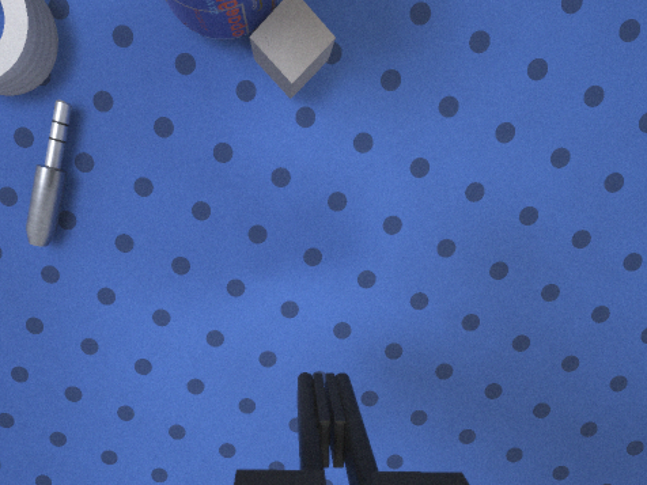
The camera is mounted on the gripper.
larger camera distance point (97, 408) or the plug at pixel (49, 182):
point (97, 408)
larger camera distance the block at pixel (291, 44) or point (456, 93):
point (456, 93)
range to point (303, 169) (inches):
6.6
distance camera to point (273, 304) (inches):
6.9
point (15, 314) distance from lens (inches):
6.3
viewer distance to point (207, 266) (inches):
6.6
